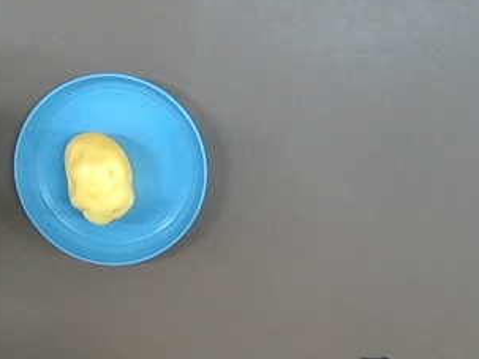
- Sanity check: how long is the yellow potato at (x=98, y=170) really? (Unit: centimeters)
- roughly 8.9 centimetres
- How far is the yellow potato at (x=98, y=170) located from the blue plate at (x=124, y=106)? (Unit: centimeters)
- roughly 7.5 centimetres
- Determine whether the yellow potato at (x=98, y=170) is wider than 3 centimetres.
- yes
- Would you say the blue plate at (x=124, y=106) is wider than 35 centimetres?
- no
